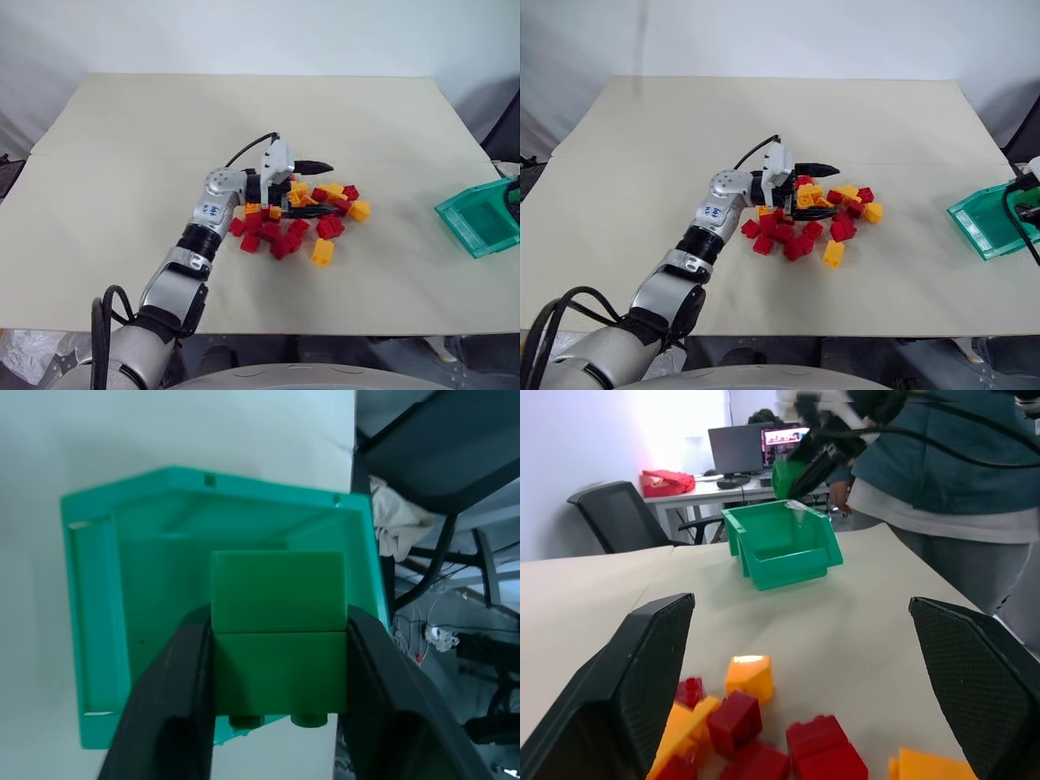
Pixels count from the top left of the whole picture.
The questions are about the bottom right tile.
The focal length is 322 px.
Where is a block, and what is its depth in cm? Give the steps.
Pixel: (791, 476)
Opposite edges: (785, 498), (790, 460)
Size in the image = √((790 - 785)² + (498 - 460)²) = 38 px
Physical size ≈ 4.8 cm
Distance = focal length × physical size / size in the image = 322 × 4.8 / 38 = 40.7 cm
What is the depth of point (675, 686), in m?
0.08
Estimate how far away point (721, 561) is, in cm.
58.0
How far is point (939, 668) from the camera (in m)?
0.08
